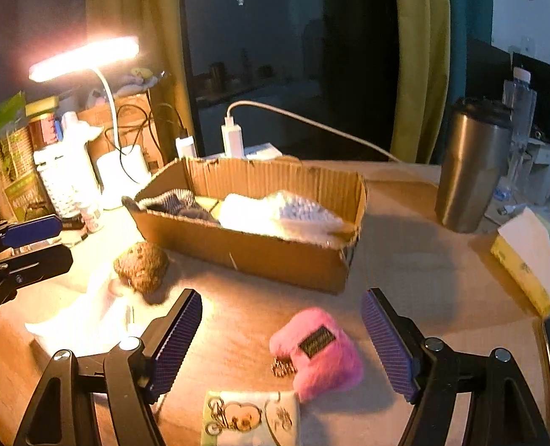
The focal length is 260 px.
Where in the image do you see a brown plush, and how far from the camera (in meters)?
(143, 266), 0.244 meters

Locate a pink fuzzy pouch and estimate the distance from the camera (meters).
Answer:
(319, 353), 0.162 meters

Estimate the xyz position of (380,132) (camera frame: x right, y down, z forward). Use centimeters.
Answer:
(39.1, -33.7, 86.7)

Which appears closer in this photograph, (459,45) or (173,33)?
(173,33)

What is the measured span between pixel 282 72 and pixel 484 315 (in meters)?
0.82

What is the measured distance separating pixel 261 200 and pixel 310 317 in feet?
0.64

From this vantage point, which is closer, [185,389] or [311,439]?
[311,439]

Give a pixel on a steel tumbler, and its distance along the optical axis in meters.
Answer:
(473, 165), 0.225 meters

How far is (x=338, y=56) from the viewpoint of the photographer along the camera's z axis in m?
0.72

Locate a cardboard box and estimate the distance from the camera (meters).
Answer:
(252,254), 0.234 meters

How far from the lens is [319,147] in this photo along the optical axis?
91.1 cm

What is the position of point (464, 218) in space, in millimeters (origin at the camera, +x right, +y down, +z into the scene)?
(241, -5, 267)

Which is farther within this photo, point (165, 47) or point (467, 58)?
point (467, 58)

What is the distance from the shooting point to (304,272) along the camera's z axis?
0.741ft

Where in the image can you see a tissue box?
(536, 266)

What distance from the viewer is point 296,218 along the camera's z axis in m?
0.24

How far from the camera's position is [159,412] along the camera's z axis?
5.93 inches

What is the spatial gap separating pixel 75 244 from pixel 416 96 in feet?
3.14

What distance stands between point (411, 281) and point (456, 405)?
138 mm

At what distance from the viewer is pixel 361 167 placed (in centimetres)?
44.3

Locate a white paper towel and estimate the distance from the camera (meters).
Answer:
(83,325), 0.209 meters

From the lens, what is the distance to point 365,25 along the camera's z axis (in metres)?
0.65

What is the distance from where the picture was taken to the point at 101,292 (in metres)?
0.24
